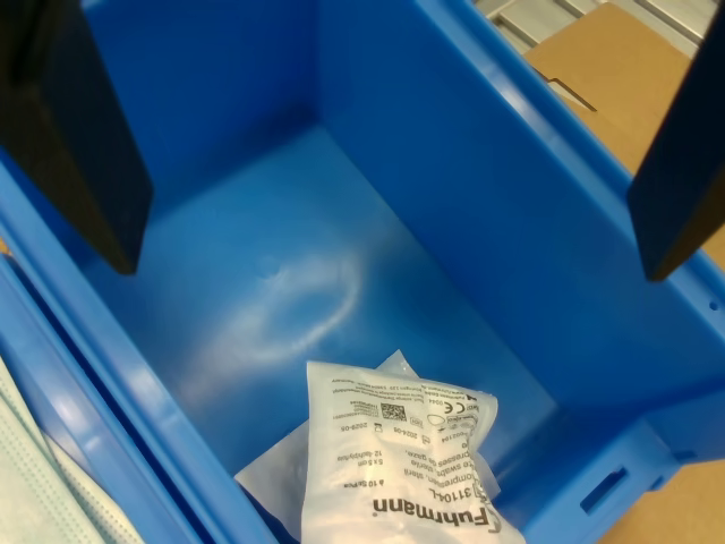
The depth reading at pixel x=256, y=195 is 33.2 centimeters.
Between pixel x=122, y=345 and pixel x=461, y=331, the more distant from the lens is pixel x=461, y=331.
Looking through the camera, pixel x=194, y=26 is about 24.8 centimeters away.
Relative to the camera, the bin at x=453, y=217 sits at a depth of 28.9 centimeters.
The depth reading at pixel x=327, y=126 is 34.6 centimeters.
